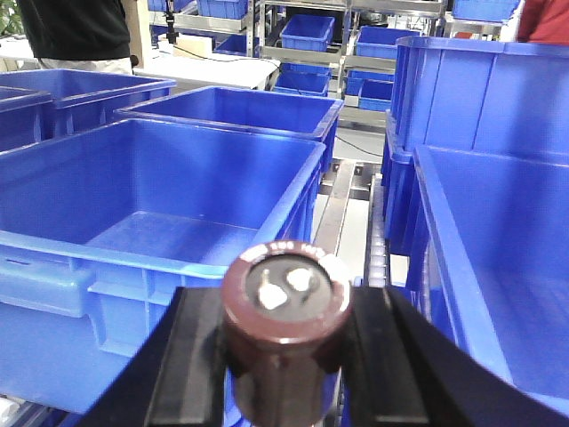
Range to the point at 50,241?
A) 13.8 cm
B) 29.8 cm
=> B)
How far off is the point at 157,267 from whoever took this picture?
A) 13.8 cm
B) 27.7 cm
C) 19.6 cm
D) 9.8 cm
=> B)
Looking at this photo, is the point at 108,88 or the point at 162,113 farther from where the picture was taken?
A) the point at 108,88
B) the point at 162,113
=> A)
